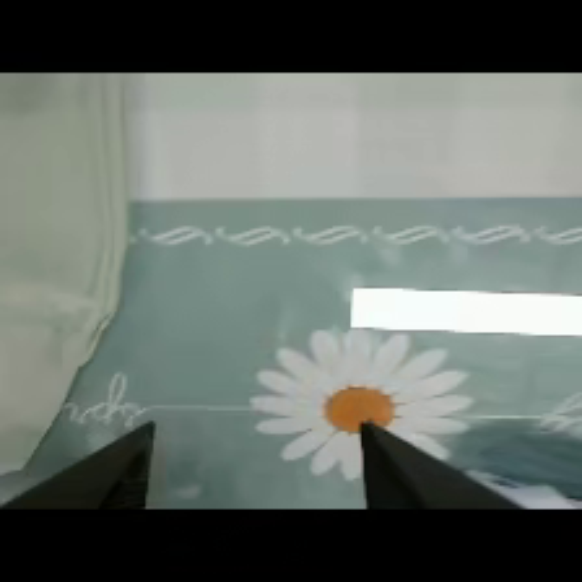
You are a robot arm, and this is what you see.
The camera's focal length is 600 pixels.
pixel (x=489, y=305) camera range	32.3 cm
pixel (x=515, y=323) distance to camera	32.9 cm
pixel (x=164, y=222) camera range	29.6 cm
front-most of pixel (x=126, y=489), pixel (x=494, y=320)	Pixel (x=126, y=489)
